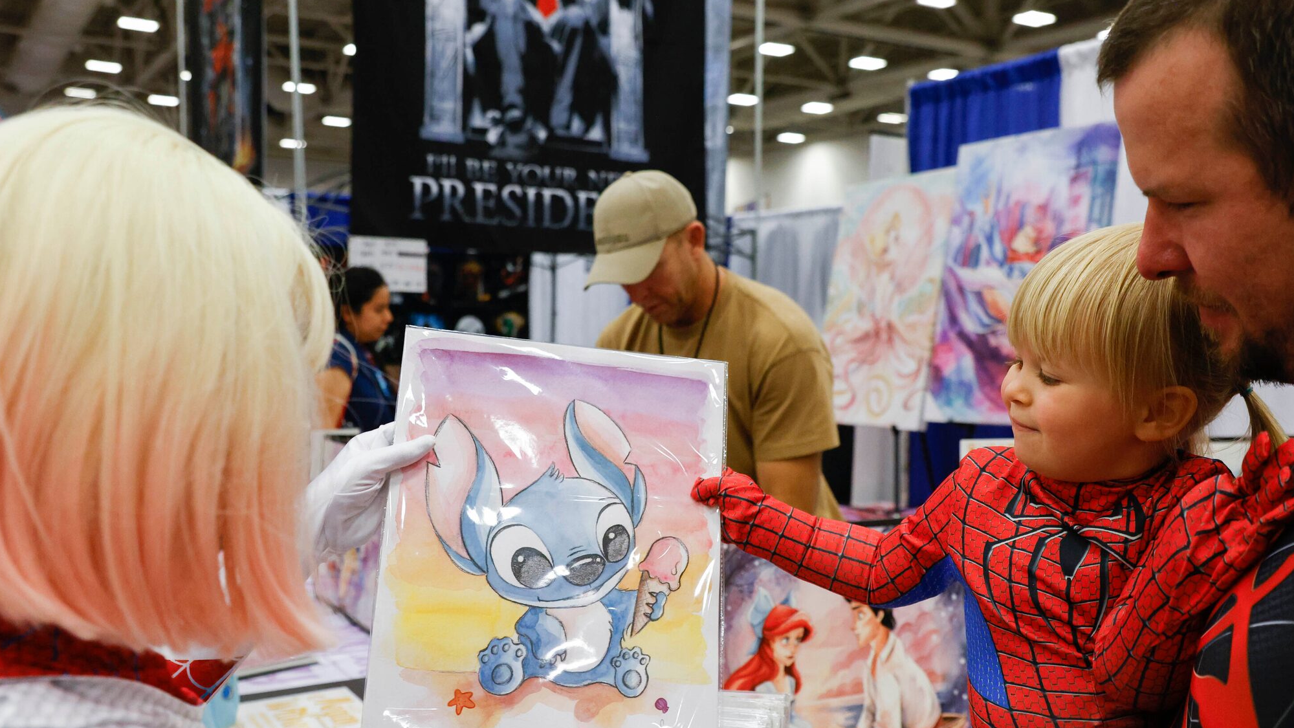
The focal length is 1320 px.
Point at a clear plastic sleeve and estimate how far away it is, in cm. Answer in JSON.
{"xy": [549, 559], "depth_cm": 118.9}
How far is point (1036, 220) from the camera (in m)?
3.004
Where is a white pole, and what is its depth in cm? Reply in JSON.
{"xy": [759, 22], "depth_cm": 313.7}
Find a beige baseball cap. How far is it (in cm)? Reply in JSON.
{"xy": [636, 226], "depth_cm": 213.4}
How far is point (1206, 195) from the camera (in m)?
0.846
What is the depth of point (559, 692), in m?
1.151
